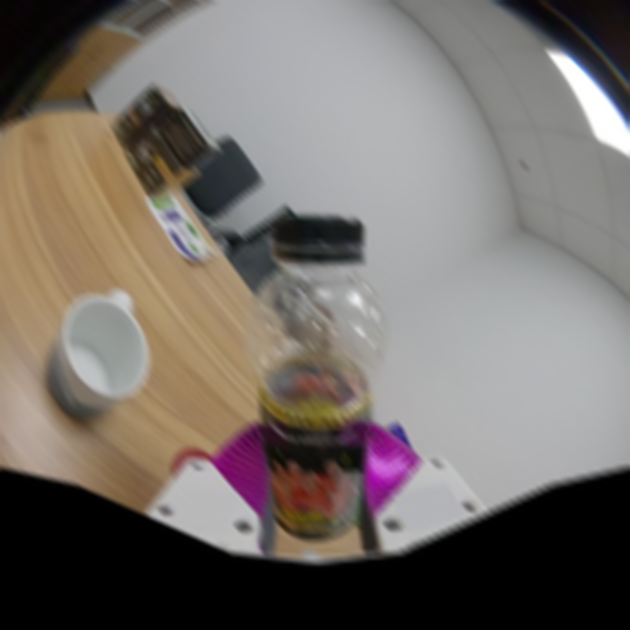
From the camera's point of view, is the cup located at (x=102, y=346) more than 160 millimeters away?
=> Yes.
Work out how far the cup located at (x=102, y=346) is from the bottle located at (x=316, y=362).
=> 243 millimeters.
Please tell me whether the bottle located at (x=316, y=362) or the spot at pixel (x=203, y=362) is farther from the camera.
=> The spot at pixel (x=203, y=362).
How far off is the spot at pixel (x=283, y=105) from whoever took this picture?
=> 1262 millimeters.
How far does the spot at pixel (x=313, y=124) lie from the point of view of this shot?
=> 1342 millimeters.
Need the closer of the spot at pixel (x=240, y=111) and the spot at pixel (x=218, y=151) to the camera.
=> The spot at pixel (x=218, y=151).
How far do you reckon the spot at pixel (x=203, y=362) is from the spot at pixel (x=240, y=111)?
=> 1626 millimeters.
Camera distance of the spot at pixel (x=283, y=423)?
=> 97 millimeters.
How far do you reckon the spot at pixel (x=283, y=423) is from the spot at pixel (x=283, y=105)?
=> 1790 millimeters.
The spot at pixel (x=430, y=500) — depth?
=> 64 millimeters.
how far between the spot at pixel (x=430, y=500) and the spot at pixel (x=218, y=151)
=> 618 millimeters.
